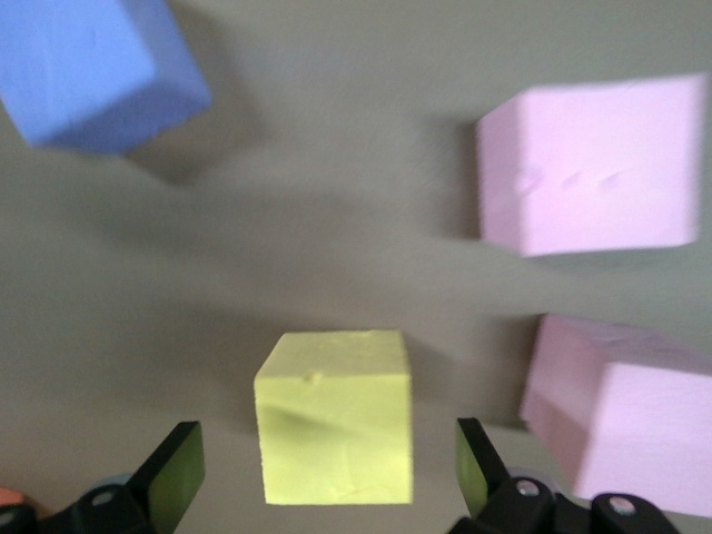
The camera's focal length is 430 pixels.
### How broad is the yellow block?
6.3 centimeters

